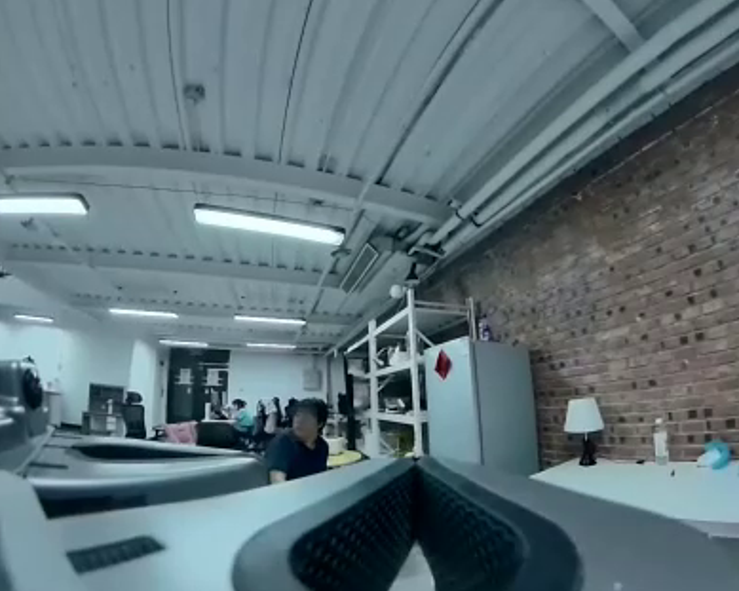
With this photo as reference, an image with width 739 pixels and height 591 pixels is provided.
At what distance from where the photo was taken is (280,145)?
1.986 m

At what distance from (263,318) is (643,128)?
5.273 metres

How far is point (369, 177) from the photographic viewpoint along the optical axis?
2148 millimetres

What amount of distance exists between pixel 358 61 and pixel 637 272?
1903 millimetres

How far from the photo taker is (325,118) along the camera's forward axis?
5.829ft

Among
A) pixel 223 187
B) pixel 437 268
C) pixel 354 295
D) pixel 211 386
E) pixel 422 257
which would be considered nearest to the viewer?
pixel 223 187

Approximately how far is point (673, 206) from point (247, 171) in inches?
103.71

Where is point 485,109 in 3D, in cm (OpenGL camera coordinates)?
(70.7, 123.4, -161.5)

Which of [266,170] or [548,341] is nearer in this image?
[548,341]

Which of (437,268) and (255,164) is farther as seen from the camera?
(437,268)

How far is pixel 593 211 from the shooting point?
1.402m

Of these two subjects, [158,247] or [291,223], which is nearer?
[291,223]

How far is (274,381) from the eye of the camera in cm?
530.9

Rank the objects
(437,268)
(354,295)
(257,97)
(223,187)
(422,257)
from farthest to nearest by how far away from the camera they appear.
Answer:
1. (354,295)
2. (437,268)
3. (422,257)
4. (223,187)
5. (257,97)

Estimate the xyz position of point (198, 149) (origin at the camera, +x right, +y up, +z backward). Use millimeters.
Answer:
(-1294, 1092, -1949)

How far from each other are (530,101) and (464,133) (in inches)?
19.75

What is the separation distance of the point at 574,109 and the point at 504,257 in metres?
1.228

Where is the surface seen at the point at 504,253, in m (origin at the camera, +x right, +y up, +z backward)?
(1.079, 0.356, -2.154)

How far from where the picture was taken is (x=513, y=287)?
78.94 inches

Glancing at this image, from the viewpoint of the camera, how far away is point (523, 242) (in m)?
1.958

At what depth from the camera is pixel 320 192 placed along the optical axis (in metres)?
2.173

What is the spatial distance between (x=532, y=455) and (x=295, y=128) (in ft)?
8.752

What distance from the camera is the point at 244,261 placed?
3.695 m
